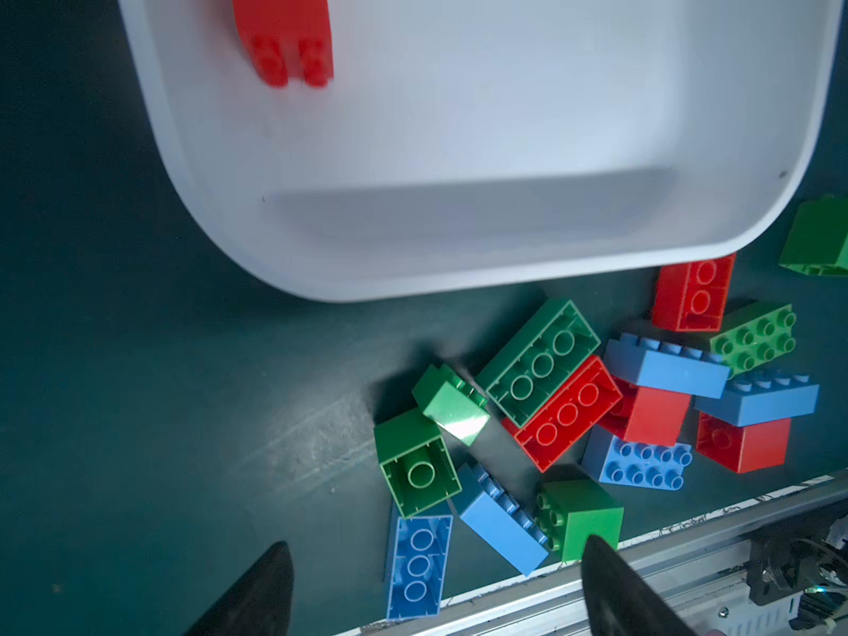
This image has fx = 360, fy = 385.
**Question:** If the robot grabbed at the view's centre and missed the small green lego at x=754, y=338, which way should the next attempt move, right or left?
**Answer:** right

**Question:** Imagine a barrier running down the right edge of the frame. Which would be nearer to it sideways, the small green brick at x=450, y=403 or the small green lego at x=754, y=338?
**Answer:** the small green lego

